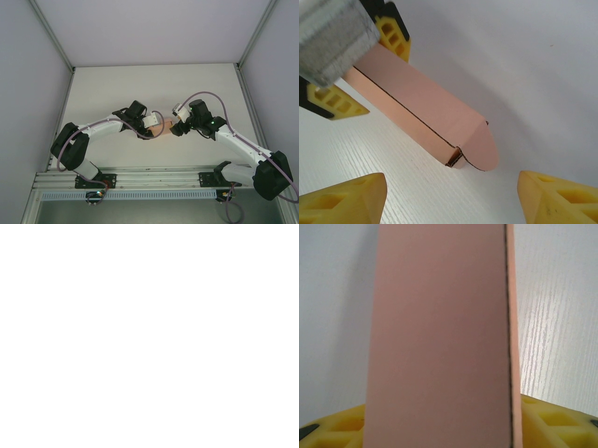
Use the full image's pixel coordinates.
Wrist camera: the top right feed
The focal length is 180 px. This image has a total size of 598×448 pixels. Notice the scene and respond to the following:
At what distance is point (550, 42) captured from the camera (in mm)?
259

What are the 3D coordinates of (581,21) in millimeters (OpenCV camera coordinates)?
(194, -134, 267)

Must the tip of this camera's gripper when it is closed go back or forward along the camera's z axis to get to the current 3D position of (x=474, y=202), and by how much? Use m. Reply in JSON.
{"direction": "forward", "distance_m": 0.106}

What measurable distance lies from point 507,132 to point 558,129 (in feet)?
0.203

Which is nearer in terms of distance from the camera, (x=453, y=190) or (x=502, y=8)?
(x=453, y=190)

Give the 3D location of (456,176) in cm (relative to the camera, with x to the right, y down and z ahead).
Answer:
(0.8, 7.5, 21.0)

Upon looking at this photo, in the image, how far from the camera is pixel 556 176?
20.2 centimetres

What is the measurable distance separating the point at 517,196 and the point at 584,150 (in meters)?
0.096

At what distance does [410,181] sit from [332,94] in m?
0.126

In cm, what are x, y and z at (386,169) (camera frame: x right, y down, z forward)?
(-7.6, 7.0, 21.8)

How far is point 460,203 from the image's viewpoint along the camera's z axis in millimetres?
200

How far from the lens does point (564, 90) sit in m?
0.234

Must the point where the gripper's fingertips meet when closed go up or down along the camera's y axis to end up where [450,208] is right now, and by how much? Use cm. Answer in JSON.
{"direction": "down", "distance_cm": 7.1}

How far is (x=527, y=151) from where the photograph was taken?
0.699ft

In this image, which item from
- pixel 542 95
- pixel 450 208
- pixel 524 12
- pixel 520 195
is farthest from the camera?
pixel 524 12

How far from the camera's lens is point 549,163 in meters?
0.207

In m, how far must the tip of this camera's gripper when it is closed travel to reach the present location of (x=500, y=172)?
0.132

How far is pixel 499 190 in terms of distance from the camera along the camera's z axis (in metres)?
0.202

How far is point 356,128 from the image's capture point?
238 mm

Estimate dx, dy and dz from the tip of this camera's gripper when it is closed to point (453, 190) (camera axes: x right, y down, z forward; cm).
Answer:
(0.4, 5.4, 11.1)

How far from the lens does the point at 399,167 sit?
217 millimetres

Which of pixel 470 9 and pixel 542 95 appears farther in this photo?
pixel 470 9

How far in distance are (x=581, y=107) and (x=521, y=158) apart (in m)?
0.102

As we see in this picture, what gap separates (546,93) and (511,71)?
0.172 ft

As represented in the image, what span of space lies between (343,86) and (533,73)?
0.262m

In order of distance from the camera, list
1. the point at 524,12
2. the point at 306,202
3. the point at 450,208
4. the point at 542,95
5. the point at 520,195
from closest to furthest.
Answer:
the point at 306,202 → the point at 520,195 → the point at 450,208 → the point at 542,95 → the point at 524,12
